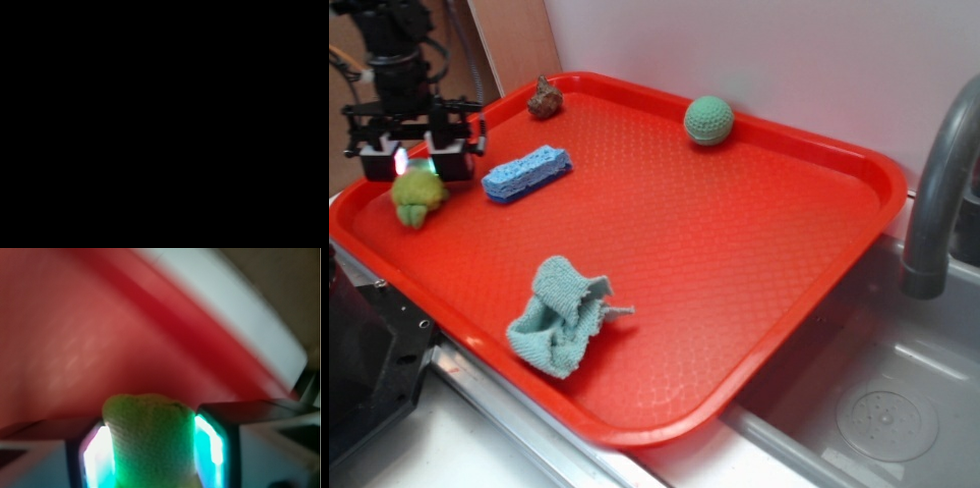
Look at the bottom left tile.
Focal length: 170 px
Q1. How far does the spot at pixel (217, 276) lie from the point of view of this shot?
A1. 8.8 centimeters, roughly.

